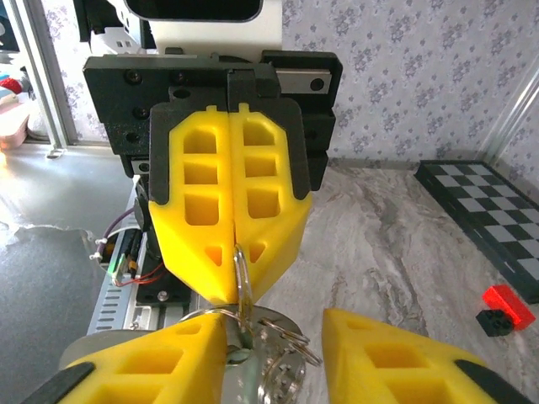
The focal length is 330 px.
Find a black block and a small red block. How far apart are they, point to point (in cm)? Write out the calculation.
Black block: at (494, 321), depth ~ 45.6 cm
Small red block: at (498, 296), depth ~ 48.3 cm
Offset across the image ~ 3.7 cm
Depth offset = 48.3 - 45.6 = 2.7 cm
Distance = sqrt(offset across the image**2 + depth offset**2) = sqrt(3.7**2 + 2.7**2) = 4.6 cm
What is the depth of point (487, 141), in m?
0.840
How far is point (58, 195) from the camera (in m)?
0.566
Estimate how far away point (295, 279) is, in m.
0.498
